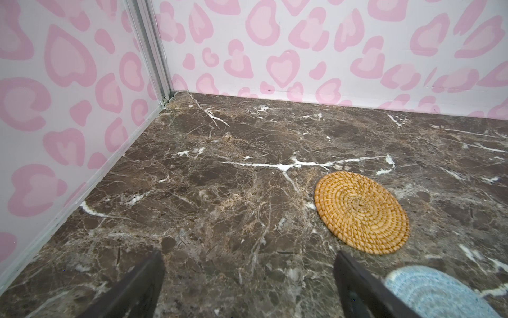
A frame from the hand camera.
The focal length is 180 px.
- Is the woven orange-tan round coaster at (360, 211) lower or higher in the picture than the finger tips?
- In the picture, the woven orange-tan round coaster at (360, 211) appears higher than the finger tips.
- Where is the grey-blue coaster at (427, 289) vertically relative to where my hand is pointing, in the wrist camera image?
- I'd say 3.4 in down.
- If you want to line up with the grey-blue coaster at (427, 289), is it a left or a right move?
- My answer: right.
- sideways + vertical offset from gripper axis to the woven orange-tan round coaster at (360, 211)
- The gripper should go 5.6 in right and 2.5 in down.
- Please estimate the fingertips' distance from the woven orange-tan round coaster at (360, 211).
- About 7.4 in.
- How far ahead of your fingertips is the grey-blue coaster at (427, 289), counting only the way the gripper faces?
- Looks like 1.3 in.
